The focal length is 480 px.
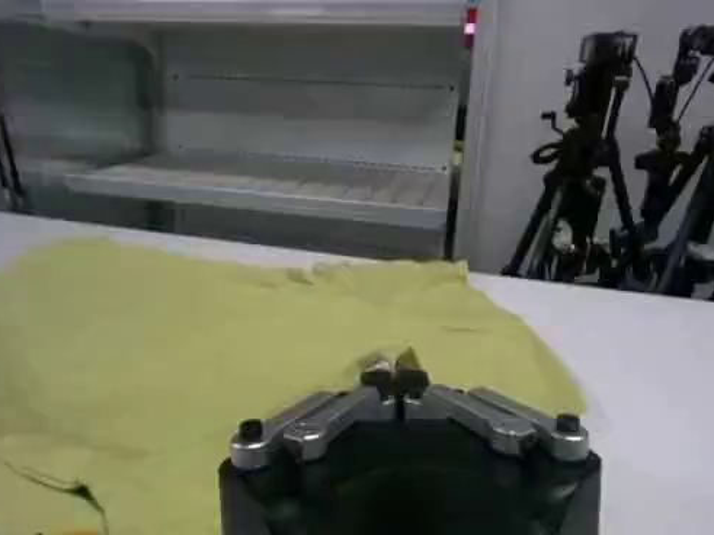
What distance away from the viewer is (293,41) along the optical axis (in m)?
1.257

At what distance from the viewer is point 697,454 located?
0.261 m

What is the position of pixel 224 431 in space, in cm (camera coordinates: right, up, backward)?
(-7.5, -9.3, -27.6)

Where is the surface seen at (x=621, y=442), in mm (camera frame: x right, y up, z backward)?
(155, -102, -270)

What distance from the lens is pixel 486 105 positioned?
3.881 ft

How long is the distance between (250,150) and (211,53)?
271 millimetres

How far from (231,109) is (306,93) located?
8.95 inches

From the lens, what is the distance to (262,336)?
0.370 m

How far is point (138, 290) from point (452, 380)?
290mm

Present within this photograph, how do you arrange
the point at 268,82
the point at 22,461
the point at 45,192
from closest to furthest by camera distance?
the point at 22,461 < the point at 45,192 < the point at 268,82

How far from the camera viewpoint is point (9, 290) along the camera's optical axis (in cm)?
43.7

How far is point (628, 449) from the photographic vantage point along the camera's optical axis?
26.5 cm

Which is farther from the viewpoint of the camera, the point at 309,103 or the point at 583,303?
the point at 309,103

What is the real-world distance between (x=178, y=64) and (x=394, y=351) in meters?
1.298

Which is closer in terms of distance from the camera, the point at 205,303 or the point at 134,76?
the point at 205,303

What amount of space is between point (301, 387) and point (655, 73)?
51.72 inches

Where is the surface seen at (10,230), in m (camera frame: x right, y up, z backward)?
(-0.402, 0.043, -0.577)

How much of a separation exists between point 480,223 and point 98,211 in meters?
1.044

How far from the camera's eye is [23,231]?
573 mm

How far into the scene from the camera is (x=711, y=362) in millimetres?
343

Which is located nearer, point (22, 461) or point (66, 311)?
point (22, 461)

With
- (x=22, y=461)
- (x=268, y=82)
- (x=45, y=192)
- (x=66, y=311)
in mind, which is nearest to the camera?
(x=22, y=461)

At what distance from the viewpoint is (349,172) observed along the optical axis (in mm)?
1246
